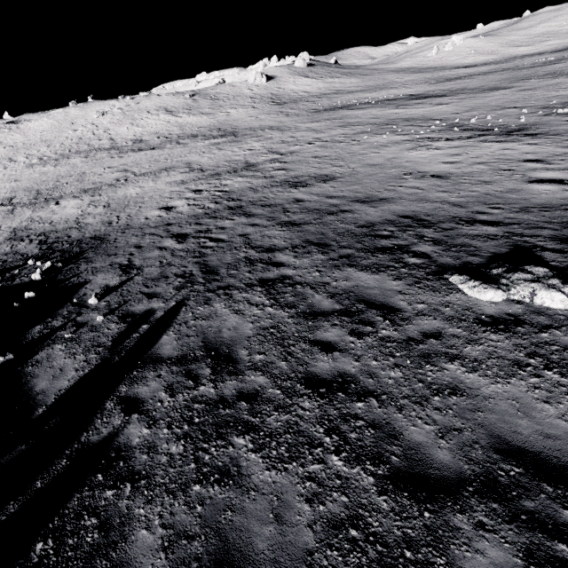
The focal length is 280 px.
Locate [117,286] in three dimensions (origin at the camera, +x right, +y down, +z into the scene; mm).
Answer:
(-5731, 76, 9781)

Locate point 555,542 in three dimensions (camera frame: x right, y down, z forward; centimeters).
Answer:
(310, 296, 325)

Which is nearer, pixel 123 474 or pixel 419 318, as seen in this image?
pixel 123 474

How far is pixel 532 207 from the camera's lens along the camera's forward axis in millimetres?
10914

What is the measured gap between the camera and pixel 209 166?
2486 centimetres

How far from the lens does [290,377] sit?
5.71 metres

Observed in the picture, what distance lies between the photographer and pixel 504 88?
3422cm

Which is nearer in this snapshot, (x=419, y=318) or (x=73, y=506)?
(x=73, y=506)

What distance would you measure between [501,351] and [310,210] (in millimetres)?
9875

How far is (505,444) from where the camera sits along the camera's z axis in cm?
419

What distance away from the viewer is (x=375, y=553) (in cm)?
334

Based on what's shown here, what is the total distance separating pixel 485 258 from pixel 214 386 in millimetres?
8273

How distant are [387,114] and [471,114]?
28.1ft

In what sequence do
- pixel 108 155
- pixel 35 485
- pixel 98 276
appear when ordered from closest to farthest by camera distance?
pixel 35 485 < pixel 98 276 < pixel 108 155

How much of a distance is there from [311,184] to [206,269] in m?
9.98

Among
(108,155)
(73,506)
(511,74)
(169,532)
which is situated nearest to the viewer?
(169,532)

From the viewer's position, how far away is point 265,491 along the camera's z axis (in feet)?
13.2

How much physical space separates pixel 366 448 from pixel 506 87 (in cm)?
4767

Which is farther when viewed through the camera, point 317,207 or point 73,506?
point 317,207

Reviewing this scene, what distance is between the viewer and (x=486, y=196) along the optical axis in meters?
12.3

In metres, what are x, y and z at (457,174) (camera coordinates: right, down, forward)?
(9.11, -5.75, 14.91)

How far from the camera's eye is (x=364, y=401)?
5066 millimetres

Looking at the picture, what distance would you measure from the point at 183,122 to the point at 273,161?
31909 mm
